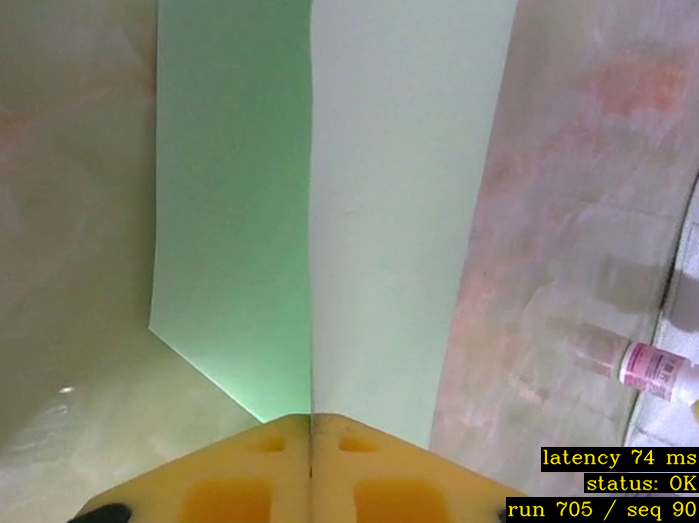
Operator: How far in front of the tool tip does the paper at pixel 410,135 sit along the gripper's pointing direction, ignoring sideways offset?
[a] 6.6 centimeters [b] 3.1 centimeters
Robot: a
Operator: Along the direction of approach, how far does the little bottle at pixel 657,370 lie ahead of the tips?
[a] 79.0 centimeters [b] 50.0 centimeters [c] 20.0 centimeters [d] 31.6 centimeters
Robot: c
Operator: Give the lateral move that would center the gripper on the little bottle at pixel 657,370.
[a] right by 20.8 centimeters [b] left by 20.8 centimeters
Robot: a
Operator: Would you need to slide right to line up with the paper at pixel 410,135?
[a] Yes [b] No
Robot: a
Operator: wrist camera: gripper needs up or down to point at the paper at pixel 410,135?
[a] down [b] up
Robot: b
